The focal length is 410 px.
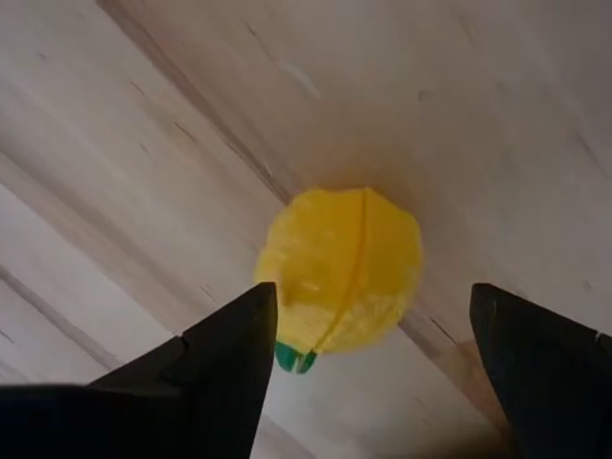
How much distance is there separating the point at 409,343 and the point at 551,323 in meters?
0.092

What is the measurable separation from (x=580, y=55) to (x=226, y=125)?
10.7 cm

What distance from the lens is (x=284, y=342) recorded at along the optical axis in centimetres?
12.3

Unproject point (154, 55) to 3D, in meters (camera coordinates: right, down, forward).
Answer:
(-0.048, -0.056, 0.137)

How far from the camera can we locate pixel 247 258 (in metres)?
0.165

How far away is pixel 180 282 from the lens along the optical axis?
0.594ft

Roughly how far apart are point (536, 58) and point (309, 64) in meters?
0.064

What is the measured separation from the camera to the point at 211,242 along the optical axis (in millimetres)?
167

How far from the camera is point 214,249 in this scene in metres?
0.167

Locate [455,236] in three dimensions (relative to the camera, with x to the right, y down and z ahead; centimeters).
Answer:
(5.1, 0.2, 13.7)

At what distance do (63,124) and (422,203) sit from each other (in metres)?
0.134

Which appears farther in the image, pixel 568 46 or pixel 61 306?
pixel 61 306

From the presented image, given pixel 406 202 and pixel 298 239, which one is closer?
pixel 298 239

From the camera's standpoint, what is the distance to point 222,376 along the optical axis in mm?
70

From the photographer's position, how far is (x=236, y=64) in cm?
13.1

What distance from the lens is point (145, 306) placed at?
19.4cm

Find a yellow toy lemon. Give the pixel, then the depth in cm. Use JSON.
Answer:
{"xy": [342, 274], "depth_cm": 10.6}

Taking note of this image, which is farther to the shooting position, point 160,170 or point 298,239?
point 160,170
